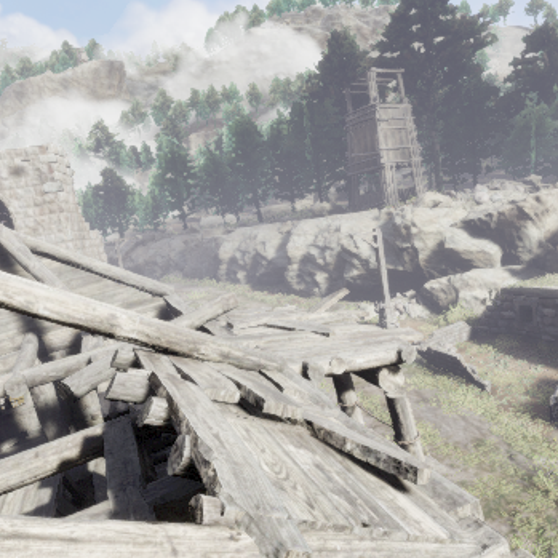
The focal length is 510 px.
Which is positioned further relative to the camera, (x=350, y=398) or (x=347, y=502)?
(x=350, y=398)

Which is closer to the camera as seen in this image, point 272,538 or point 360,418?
point 272,538

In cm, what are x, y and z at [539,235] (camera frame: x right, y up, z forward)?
(1278, 211, 2489)

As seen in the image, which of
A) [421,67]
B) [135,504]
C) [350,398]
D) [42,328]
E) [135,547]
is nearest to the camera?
[135,547]

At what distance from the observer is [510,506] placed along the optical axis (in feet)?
38.1

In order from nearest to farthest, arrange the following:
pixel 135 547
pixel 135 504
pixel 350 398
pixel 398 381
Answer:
pixel 135 547
pixel 135 504
pixel 398 381
pixel 350 398

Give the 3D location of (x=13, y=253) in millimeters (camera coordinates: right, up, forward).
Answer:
(-7105, 682, 13815)

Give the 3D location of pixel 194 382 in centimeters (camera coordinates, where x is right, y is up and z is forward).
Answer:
(-90, -111, 549)

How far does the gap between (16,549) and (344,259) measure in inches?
1134

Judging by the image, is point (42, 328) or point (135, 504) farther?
point (42, 328)

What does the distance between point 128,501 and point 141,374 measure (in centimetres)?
132

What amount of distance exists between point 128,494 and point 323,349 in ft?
14.7

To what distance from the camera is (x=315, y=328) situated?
1020cm

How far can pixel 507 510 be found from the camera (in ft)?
37.8

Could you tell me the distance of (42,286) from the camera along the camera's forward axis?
21.5 feet

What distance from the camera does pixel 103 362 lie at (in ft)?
31.1

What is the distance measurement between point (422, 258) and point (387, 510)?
24.2m

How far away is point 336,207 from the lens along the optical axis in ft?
120

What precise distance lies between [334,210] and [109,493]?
32724 millimetres

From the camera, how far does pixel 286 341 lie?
9.52 m

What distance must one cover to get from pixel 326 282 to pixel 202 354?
2424 centimetres

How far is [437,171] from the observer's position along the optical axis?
39969mm

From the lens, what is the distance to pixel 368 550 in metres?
3.23
